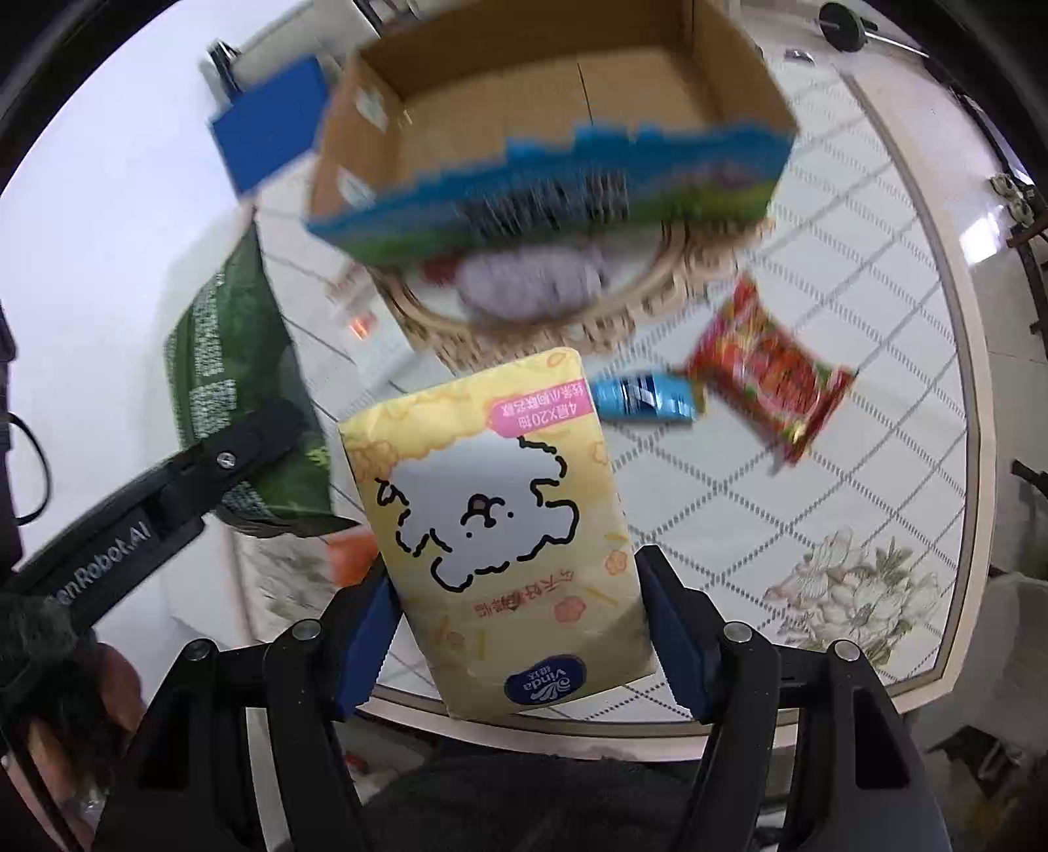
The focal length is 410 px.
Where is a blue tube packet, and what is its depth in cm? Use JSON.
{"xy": [642, 397], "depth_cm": 26.8}
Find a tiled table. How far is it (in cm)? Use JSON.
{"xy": [819, 217], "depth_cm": 22.5}
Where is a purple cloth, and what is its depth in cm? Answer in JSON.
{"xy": [531, 282], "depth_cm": 29.2}
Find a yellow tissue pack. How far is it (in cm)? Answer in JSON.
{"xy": [492, 518], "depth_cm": 9.0}
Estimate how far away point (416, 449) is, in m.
0.090
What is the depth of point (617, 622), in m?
0.092
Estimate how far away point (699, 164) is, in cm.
19.0
